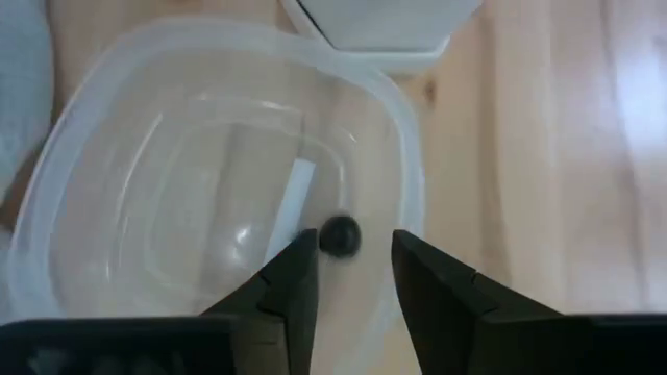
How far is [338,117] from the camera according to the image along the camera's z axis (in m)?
0.218

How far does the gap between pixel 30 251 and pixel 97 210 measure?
3.9 centimetres

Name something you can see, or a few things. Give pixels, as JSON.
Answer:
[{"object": "clear tub", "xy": [125, 135]}]

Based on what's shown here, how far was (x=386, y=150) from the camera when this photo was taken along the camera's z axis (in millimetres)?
217

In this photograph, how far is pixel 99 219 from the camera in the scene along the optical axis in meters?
0.188

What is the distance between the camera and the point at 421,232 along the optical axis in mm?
207

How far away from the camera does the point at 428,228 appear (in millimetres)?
208

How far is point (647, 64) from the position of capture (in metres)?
0.258

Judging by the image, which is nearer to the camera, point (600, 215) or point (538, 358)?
point (538, 358)

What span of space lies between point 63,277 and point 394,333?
0.183m

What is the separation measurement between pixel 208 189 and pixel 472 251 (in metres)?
0.163

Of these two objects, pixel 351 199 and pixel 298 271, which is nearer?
pixel 298 271

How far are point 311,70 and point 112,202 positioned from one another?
0.144 m

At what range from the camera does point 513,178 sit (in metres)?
0.223

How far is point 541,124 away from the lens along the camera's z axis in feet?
0.772

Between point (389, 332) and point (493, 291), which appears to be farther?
point (389, 332)

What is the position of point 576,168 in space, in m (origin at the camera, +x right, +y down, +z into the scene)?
(0.169, -0.013, 0.232)

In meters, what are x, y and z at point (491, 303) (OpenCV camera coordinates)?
(0.030, 0.022, 0.063)
